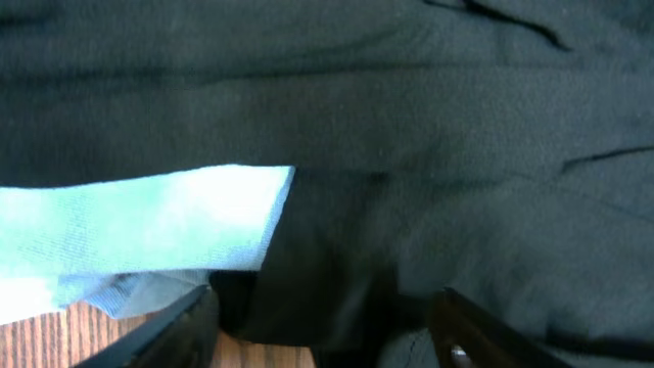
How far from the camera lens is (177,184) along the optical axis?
100 millimetres

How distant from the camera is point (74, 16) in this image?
92mm

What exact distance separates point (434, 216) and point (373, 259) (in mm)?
25

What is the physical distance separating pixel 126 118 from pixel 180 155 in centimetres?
1.7

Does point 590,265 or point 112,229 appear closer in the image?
point 112,229

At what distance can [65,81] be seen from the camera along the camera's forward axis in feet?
0.302

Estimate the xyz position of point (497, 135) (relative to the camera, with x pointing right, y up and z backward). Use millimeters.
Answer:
(56, 15, -106)

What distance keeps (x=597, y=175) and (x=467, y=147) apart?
6.1cm

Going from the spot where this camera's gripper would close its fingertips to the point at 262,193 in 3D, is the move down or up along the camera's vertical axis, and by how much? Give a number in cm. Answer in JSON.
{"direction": "up", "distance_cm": 3.1}

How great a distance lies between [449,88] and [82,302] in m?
0.141

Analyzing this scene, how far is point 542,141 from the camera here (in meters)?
0.111

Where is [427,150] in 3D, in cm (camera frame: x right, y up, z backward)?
(3.3, 1.0, -10.5)

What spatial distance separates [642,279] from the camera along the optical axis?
5.01 inches

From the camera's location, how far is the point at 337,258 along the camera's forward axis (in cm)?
10.8

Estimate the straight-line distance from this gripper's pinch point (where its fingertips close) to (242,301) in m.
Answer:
0.031

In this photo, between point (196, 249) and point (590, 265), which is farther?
point (590, 265)

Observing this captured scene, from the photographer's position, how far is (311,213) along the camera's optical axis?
11.1cm

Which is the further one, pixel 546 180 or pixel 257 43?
pixel 546 180

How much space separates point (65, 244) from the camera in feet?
0.315

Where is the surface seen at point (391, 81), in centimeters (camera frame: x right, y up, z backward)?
(2.1, 3.1, -10.2)

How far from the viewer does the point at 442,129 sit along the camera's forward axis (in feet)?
0.338

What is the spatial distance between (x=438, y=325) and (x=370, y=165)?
0.162 ft

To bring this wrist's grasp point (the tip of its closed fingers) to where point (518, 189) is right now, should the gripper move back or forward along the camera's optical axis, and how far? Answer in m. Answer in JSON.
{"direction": "forward", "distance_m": 0.021}

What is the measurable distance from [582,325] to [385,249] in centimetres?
8.7

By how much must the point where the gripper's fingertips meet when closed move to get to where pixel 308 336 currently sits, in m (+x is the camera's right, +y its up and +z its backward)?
(-0.005, -0.016, -0.014)
